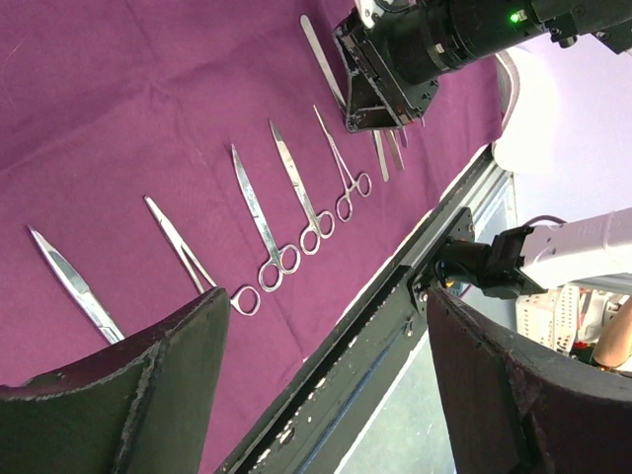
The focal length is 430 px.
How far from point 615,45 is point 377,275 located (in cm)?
33.1

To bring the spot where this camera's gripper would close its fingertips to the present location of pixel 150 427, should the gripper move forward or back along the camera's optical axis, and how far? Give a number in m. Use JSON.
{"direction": "back", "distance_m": 0.065}

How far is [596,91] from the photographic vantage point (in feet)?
2.18

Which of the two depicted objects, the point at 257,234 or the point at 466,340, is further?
the point at 257,234

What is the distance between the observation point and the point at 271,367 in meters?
0.40

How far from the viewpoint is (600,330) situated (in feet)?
4.89

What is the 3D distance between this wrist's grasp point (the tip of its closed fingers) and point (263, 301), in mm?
245

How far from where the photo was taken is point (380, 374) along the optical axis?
0.55 meters

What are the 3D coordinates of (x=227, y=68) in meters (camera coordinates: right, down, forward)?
(-0.068, -0.129, 0.328)

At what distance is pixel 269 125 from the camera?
36.6 centimetres

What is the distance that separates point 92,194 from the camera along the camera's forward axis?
0.27 m

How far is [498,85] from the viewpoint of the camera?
0.70 meters

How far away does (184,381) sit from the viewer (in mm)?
104

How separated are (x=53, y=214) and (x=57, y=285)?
43 mm

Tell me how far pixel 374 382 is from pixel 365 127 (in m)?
0.32

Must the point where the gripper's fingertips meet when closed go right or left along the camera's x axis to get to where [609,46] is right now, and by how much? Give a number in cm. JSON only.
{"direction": "right", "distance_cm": 17.5}

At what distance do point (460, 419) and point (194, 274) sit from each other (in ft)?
0.84

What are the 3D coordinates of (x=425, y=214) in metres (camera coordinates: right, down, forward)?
(0.151, -0.031, 0.588)

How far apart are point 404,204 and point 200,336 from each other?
1.494 ft

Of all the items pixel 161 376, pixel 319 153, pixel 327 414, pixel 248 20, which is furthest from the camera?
pixel 327 414

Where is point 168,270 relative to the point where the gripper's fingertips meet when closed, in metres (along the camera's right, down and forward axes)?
(-0.111, 0.005, 0.165)

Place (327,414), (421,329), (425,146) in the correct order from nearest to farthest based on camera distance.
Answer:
1. (327,414)
2. (425,146)
3. (421,329)

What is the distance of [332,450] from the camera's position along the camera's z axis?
1.605 ft

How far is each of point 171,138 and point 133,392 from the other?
254 mm

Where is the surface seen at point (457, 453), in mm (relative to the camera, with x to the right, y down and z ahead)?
(38, 58, 112)

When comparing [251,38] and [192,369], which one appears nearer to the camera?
[192,369]

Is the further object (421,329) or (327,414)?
(421,329)
